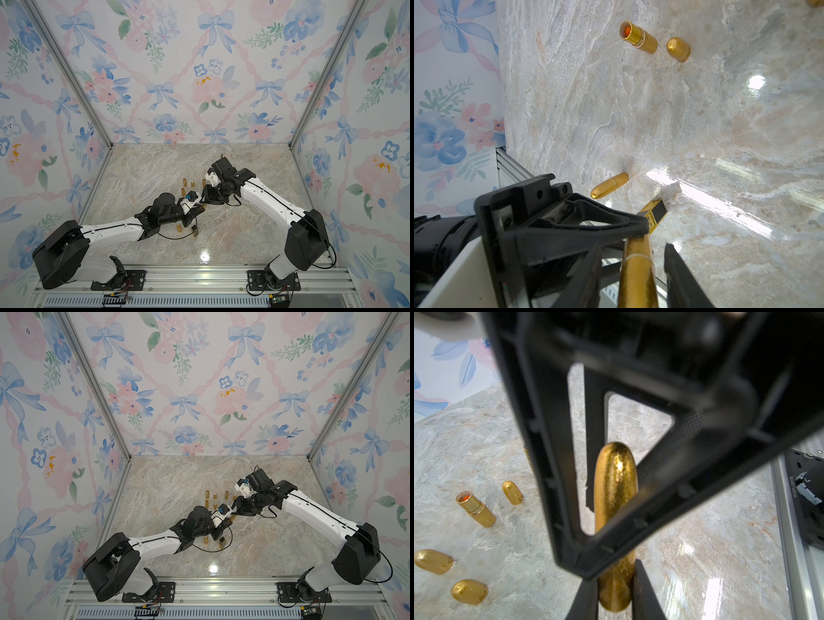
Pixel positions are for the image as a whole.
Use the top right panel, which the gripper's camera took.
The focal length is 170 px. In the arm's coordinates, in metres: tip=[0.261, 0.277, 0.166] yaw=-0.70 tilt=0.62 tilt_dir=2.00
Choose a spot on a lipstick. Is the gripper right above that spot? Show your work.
Lipstick: at (636, 274)
Spot straight below the gripper: (702, 173)
Error right in the image ≈ 0.007 m, ignoring height (the point only appears left of the landing spot because of the viewpoint)
Error up in the image ≈ 0.001 m
Image right, in the arm's axes = (cos(yaw), sin(yaw)) = (cos(-0.70), sin(-0.70)) = (0.765, -0.644)
Image up, in the arm's axes = (-sin(yaw), cos(yaw)) = (0.644, 0.765)
Move = error right · image right + error up · image up = 0.007 · (0.765, -0.644) + 0.001 · (0.644, 0.765) = (0.006, -0.004) m
Goal = tip + move = (0.261, 0.277) + (0.006, -0.004) = (0.267, 0.273) m
Distance to move = √(0.006² + (-0.004)²) = 0.007 m
Lined up (within 0.02 m)? 0.007 < 0.02, so yes
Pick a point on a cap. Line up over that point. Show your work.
Cap: at (678, 49)
Spot straight below the gripper: (702, 173)
Error right in the image ≈ -0.028 m
Error up in the image ≈ 0.134 m
Image right, in the arm's axes = (cos(yaw), sin(yaw)) = (cos(-0.70), sin(-0.70)) = (0.765, -0.644)
Image up, in the arm's axes = (-sin(yaw), cos(yaw)) = (0.644, 0.765)
Move = error right · image right + error up · image up = -0.028 · (0.765, -0.644) + 0.134 · (0.644, 0.765) = (0.065, 0.121) m
Goal = tip + move = (0.261, 0.277) + (0.065, 0.121) = (0.326, 0.398) m
Distance to move = √(0.065² + 0.121²) = 0.137 m
Lined up already (within 0.02 m)? 0.137 ≥ 0.02, so no
